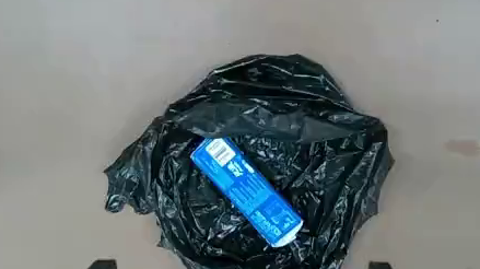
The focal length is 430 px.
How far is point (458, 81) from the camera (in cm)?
62.5
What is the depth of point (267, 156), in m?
0.632
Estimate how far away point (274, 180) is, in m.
0.640
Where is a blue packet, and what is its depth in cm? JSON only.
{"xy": [246, 191], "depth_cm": 58.4}
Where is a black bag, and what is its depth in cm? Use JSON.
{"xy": [342, 158], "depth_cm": 62.7}
